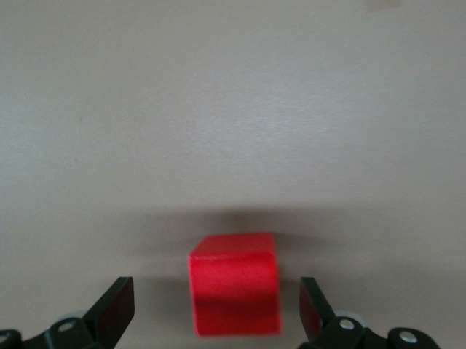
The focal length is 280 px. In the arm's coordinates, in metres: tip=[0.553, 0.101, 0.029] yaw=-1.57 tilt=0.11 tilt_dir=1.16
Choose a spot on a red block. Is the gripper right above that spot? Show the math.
Red block: at (234, 273)
Where the gripper would land: (217, 284)
Offset right in the image ≈ 0.012 m
Offset up in the image ≈ 0.013 m
Image right, in the arm's axes = (cos(yaw), sin(yaw)) = (cos(-1.57), sin(-1.57)) = (0.001, -1.000)
Image up, in the arm's axes = (-sin(yaw), cos(yaw)) = (1.000, 0.001)
Move = offset right × image right + offset up × image up = 0.012 × (0.001, -1.000) + 0.013 × (1.000, 0.001) = (0.013, -0.012) m
New position = tip + move = (0.553, 0.101) + (0.013, -0.012) = (0.566, 0.089) m
Length of the move = √(0.013² + (-0.012)²) = 0.018 m
Lined up (within 0.02 m)? 0.018 < 0.02, so yes
